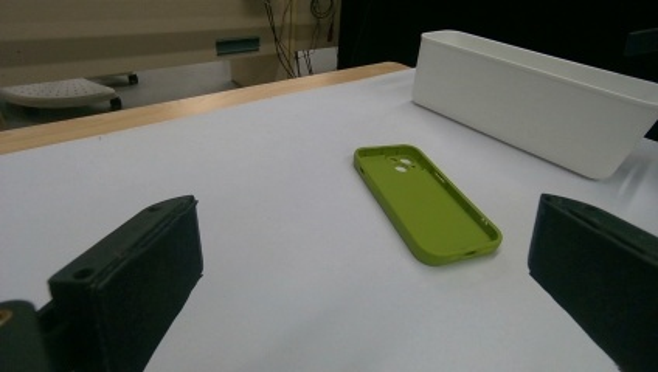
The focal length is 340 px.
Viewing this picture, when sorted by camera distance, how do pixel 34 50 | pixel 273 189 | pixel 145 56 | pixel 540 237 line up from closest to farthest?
pixel 540 237 < pixel 273 189 < pixel 34 50 < pixel 145 56

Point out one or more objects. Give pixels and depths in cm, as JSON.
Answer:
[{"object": "phone case", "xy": [425, 202], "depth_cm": 30.4}]

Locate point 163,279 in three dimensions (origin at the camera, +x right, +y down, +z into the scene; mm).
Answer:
(-36, 20, 73)

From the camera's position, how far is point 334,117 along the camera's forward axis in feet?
1.431

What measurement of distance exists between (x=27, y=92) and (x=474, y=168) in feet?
6.368

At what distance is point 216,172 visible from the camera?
1.024ft

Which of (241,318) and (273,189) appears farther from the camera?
(273,189)

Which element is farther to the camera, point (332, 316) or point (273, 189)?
point (273, 189)

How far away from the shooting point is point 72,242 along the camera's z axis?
229mm

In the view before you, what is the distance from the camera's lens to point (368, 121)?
0.435 m

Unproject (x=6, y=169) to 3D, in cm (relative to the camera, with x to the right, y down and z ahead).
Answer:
(-27.3, -1.4, 28.3)

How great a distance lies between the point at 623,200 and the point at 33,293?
50.2cm

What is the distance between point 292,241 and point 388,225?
0.266ft

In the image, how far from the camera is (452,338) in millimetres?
201

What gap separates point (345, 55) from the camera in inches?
60.09

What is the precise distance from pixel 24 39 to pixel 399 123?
4.058 feet

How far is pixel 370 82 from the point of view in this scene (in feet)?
1.825

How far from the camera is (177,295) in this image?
0.259 ft
